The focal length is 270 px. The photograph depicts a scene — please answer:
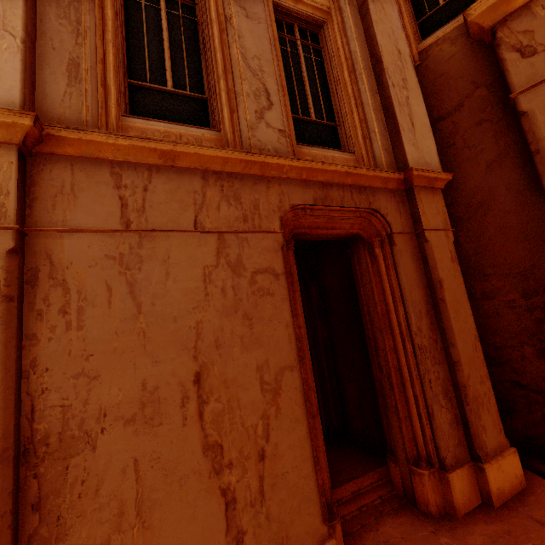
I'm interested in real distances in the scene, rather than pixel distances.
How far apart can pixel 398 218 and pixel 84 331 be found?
4.20 m

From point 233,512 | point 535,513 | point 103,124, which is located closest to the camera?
point 233,512

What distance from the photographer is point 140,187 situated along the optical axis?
8.99 ft

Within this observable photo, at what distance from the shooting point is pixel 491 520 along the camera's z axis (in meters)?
3.24

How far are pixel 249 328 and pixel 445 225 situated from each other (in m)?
3.63

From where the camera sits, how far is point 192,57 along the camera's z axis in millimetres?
3857

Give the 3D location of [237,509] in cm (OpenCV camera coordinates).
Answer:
(-32, 214, 246)

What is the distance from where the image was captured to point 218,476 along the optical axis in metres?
2.46

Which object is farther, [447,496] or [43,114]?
[447,496]

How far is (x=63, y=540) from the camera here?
198cm

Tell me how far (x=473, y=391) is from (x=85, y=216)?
5.14 meters

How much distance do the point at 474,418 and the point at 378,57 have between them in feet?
18.9

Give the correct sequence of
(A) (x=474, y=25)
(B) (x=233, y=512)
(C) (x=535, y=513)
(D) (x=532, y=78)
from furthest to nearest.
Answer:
(A) (x=474, y=25)
(D) (x=532, y=78)
(C) (x=535, y=513)
(B) (x=233, y=512)

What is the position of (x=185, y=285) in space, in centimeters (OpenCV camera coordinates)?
(-87, 13, 271)

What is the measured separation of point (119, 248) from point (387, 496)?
4732mm

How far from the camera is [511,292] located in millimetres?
4695

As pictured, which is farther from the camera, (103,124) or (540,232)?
(540,232)

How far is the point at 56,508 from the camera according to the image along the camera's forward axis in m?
2.00

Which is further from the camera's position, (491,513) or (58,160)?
(491,513)

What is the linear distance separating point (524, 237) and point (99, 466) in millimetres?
6511

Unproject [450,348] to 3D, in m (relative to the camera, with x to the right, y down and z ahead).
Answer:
(2.53, 1.08, 3.86)

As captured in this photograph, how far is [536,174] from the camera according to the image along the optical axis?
15.0 ft

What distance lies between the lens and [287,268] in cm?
333
